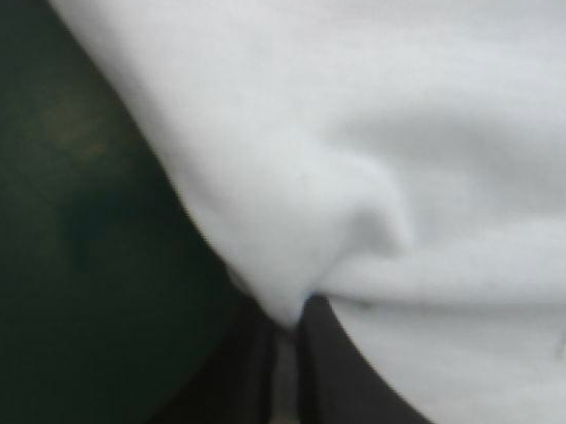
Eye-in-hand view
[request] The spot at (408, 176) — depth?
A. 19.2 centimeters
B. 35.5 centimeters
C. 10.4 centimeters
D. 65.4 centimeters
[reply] C. 10.4 centimeters
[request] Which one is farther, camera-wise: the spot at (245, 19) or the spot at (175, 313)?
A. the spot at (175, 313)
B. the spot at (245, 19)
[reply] A. the spot at (175, 313)
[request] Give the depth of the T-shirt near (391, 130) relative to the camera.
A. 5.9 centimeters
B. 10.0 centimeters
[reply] B. 10.0 centimeters
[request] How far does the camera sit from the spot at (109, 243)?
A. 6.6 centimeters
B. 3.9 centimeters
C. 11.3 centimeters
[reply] C. 11.3 centimeters
